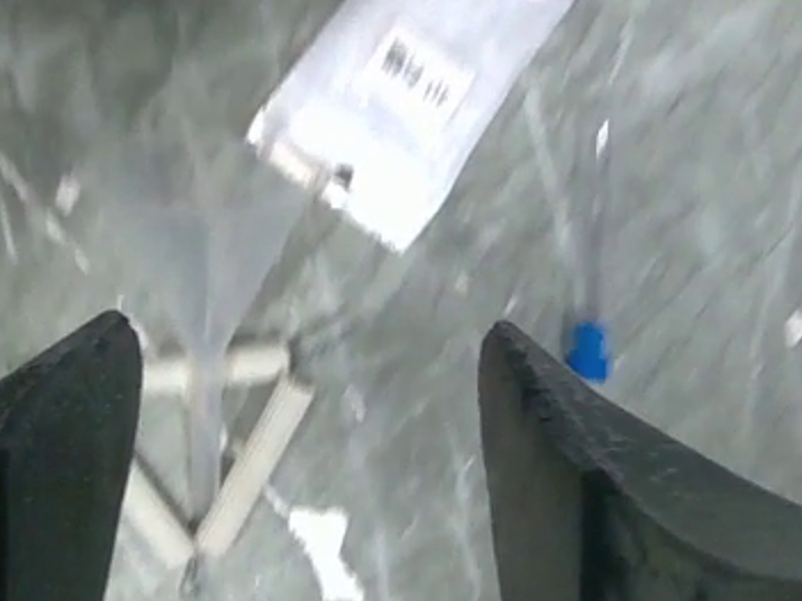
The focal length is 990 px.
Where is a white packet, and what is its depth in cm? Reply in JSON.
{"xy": [373, 119], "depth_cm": 28.8}
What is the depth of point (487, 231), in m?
0.303
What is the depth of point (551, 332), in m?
0.311
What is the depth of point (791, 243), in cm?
33.4
